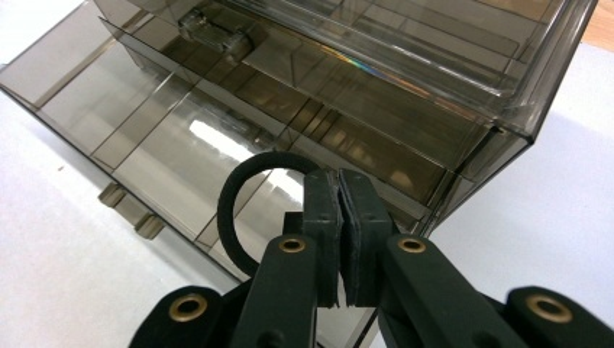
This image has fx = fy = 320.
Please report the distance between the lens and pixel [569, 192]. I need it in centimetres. 18.4
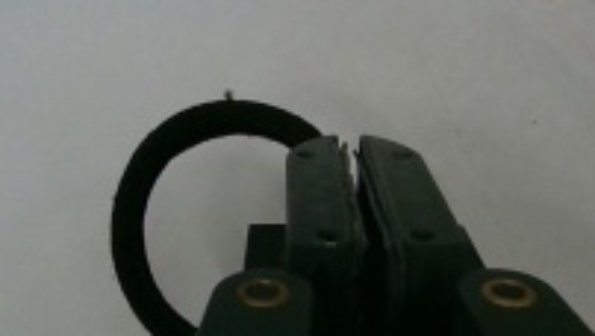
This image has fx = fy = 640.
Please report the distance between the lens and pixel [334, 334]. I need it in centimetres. 7.8
